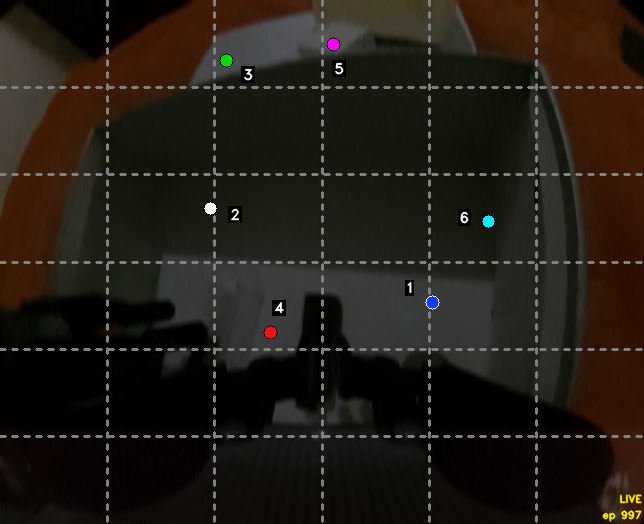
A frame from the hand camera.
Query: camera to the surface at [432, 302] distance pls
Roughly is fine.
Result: ~0.22 m
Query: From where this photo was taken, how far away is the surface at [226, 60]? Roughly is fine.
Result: ~0.30 m
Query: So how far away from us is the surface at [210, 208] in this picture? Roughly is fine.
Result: ~0.29 m
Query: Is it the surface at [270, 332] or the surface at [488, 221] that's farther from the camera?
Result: the surface at [270, 332]
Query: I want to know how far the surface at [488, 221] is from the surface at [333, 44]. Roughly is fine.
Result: ~0.21 m
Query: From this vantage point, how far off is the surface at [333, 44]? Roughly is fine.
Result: ~0.22 m
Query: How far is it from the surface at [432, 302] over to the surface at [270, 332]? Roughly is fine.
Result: ~0.14 m
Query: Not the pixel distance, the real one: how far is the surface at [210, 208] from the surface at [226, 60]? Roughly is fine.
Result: ~0.21 m
